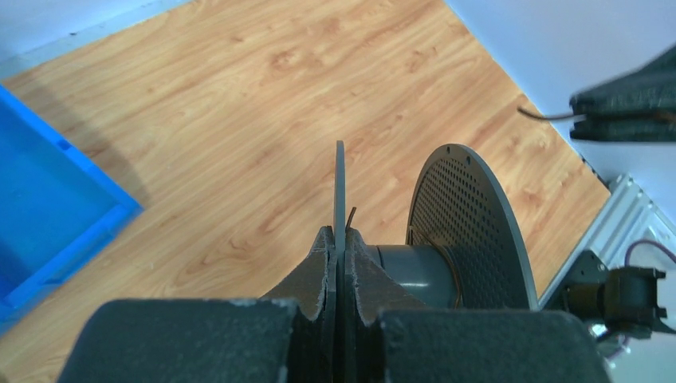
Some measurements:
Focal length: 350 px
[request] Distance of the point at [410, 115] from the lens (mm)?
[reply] About 575 millimetres.
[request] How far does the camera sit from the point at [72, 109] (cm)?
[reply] About 43.0 centimetres.
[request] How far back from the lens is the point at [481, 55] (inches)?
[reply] About 26.0 inches.
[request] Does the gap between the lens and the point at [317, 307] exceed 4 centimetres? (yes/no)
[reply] Yes.
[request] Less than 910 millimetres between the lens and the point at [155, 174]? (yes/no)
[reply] Yes.
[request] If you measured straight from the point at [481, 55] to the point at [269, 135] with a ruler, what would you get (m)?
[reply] About 0.446 metres.
